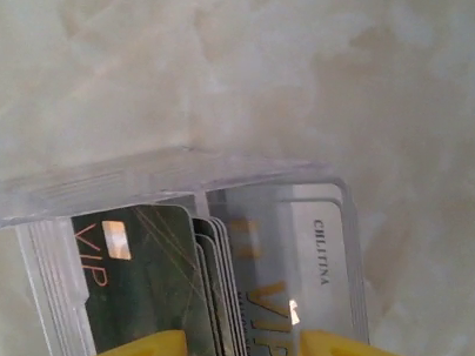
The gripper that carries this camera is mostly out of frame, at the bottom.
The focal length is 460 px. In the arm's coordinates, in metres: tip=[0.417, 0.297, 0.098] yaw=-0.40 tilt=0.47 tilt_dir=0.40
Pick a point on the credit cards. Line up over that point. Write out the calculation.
Credit cards: pixel (276, 244)
Where the gripper would land: (214, 313)
Error right in the image ≈ 0.019 m
Error up in the image ≈ 0.014 m
Image right, in the arm's axes = (cos(yaw), sin(yaw)) = (cos(-0.40), sin(-0.40)) = (0.921, -0.389)
Image up, in the arm's axes = (-sin(yaw), cos(yaw)) = (0.389, 0.921)
Move = error right × image right + error up × image up = 0.019 × (0.921, -0.389) + 0.014 × (0.389, 0.921) = (0.023, 0.006) m
New position = tip + move = (0.417, 0.297) + (0.023, 0.006) = (0.440, 0.303) m
Distance to move = √(0.023² + 0.006²) = 0.024 m
Lined up already (within 0.02 m)? 0.024 ≥ 0.02, so no
